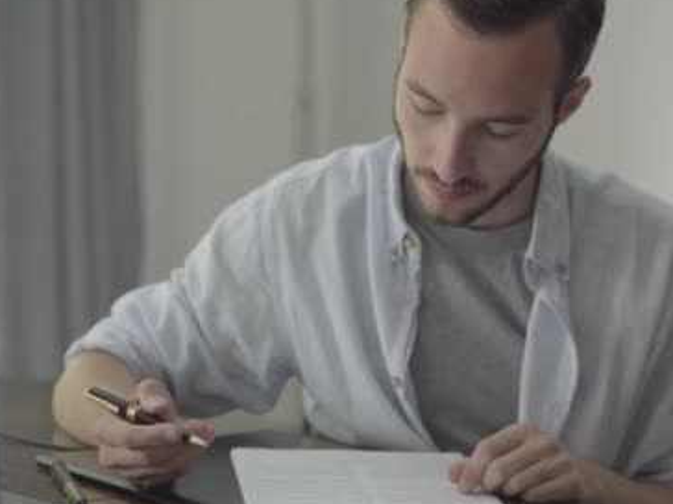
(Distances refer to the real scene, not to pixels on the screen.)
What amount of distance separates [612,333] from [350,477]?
49 cm

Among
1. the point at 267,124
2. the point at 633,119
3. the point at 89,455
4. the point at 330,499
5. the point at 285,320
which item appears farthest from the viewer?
the point at 267,124

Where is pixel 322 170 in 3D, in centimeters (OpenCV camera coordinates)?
(-2, -12, 173)

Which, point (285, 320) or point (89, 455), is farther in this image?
point (285, 320)

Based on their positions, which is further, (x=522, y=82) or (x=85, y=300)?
(x=85, y=300)

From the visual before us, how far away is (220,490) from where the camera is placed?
116 cm

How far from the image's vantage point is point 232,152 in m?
3.97

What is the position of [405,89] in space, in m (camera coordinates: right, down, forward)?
(0.08, -0.20, 1.46)

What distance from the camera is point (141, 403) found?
128 centimetres

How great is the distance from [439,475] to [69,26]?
2.38m

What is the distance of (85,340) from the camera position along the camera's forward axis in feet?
5.28

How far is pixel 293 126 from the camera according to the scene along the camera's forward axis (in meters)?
4.12

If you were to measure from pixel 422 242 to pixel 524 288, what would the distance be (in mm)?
150

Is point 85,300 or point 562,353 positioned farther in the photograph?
point 85,300

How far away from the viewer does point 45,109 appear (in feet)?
10.8

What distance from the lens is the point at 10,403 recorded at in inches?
70.2

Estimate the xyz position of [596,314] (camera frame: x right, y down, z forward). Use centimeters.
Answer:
(33, 8, 155)

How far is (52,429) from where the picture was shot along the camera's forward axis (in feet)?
5.09

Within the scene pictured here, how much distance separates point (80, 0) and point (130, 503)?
7.94 feet

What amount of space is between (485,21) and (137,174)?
89.9 inches

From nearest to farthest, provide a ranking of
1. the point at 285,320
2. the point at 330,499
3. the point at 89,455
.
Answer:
the point at 330,499 < the point at 89,455 < the point at 285,320

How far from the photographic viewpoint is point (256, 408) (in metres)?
1.75

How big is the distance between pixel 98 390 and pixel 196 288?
1.30ft
